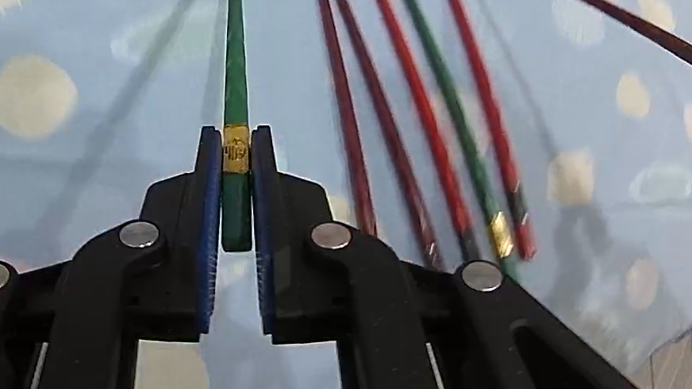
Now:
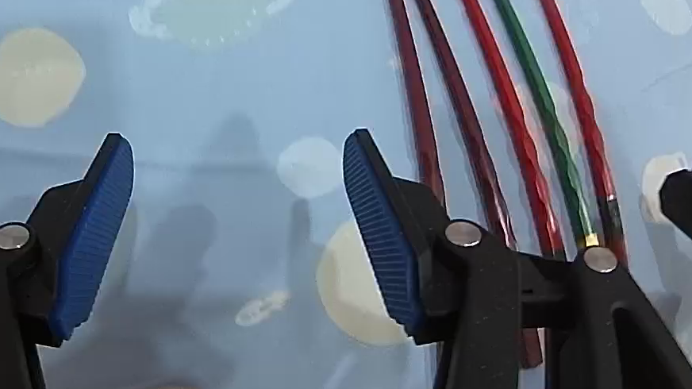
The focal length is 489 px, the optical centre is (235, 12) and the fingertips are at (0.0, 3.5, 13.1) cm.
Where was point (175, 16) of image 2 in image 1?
[148, 44]
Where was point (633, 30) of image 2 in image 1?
[546, 43]
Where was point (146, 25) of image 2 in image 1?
[124, 51]
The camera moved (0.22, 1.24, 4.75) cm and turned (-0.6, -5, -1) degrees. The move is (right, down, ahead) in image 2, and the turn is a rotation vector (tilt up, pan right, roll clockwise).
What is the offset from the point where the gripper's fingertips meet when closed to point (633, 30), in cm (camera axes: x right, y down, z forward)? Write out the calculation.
Same point in image 1: (546, 43)
Lens distortion: too large to triangulate
Estimated depth ≈ 20.3 cm
Right of the camera ≈ 21.9 cm
Down from the camera ≈ 1.0 cm
Offset = (right, down, depth) - fingertips = (21.9, 1.0, 20.3) - (0.0, 3.5, 13.1) = (21.9, -2.5, 7.2) cm
Between the fingers? no
